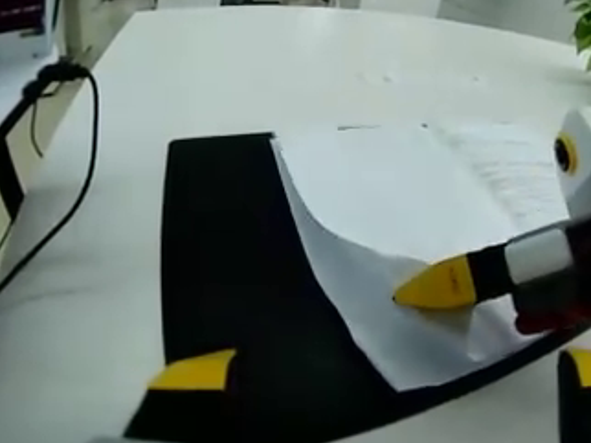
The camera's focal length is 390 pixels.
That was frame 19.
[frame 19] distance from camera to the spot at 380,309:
25 cm.
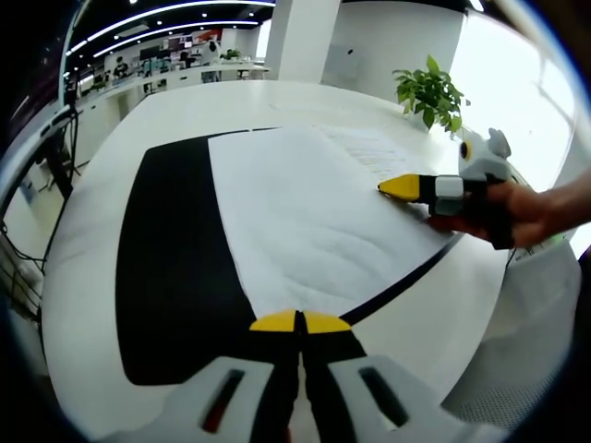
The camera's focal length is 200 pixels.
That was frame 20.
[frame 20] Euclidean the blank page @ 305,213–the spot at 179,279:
12 cm.
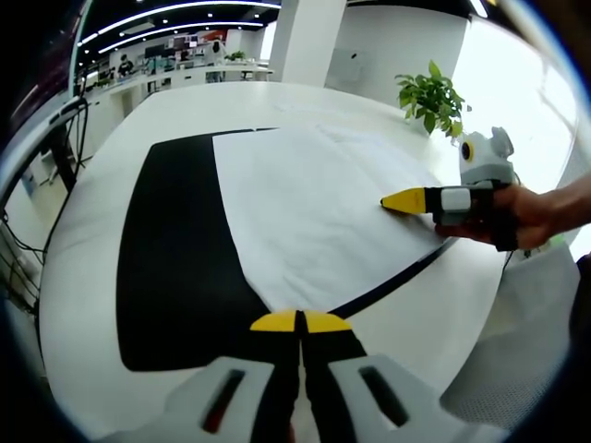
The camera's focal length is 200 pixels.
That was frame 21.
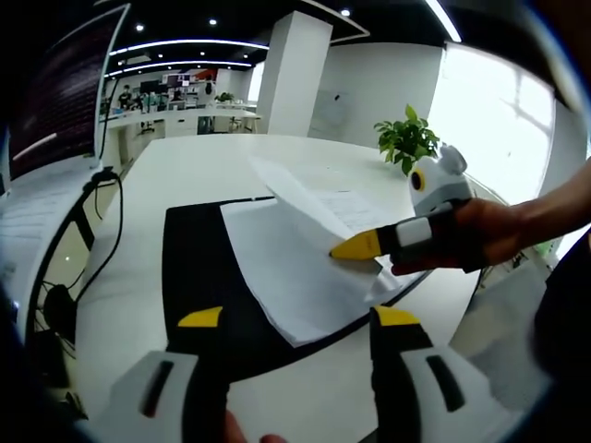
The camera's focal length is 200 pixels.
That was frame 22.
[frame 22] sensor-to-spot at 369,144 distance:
266 cm.
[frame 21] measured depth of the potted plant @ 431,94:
58 cm.
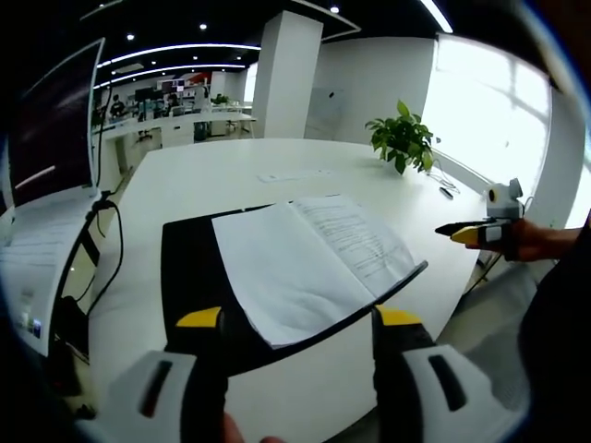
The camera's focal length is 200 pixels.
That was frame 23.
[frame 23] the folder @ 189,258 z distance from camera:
29 cm.
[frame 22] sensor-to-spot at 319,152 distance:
89 cm.
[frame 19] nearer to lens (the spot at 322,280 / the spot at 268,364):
The spot at 268,364.
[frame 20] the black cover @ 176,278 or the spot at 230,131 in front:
The black cover @ 176,278.
